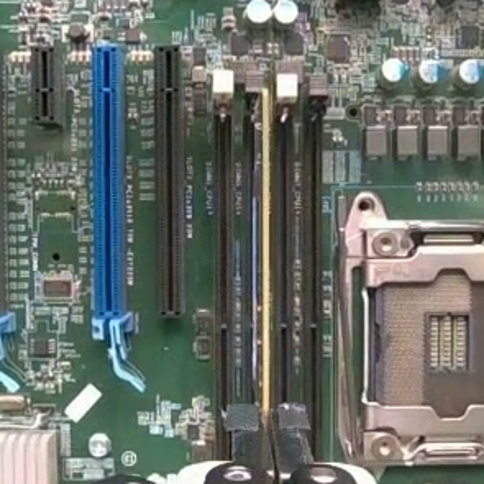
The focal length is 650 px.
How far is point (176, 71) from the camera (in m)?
0.216
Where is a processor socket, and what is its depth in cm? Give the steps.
Location: (445, 304)
Endpoints: (448, 222), (448, 463)
Size in pixels = 463 - 222 = 241 px
True size ~ 8.4 cm
Depth = focal length * true size / size in pixels = 650 * 8.4 / 241 = 22.7 cm
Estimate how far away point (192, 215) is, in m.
0.225
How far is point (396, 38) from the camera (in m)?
0.224
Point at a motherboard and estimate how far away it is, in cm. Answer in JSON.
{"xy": [215, 169], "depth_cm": 22.3}
